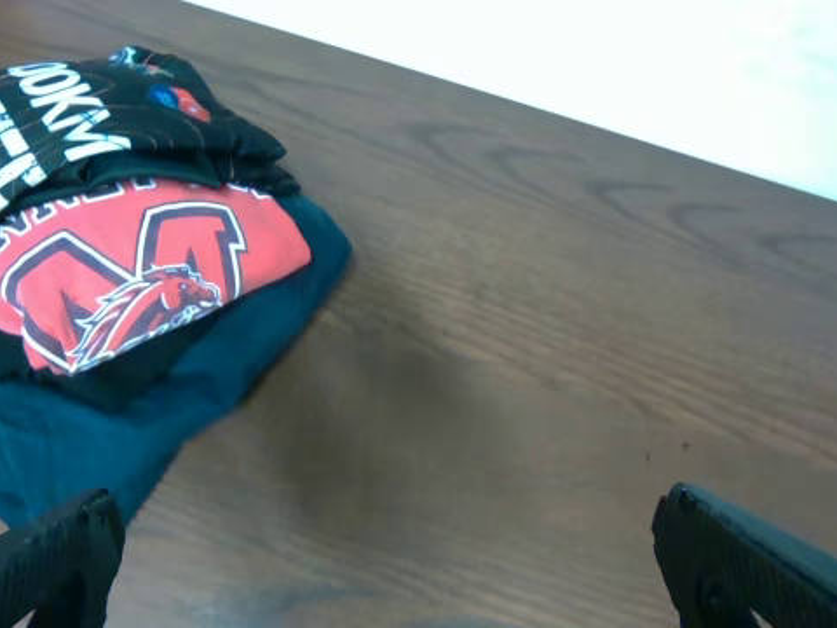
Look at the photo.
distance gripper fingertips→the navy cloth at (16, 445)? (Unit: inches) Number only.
11.3
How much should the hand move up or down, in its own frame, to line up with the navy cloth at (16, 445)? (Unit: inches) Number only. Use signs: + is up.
-4.8
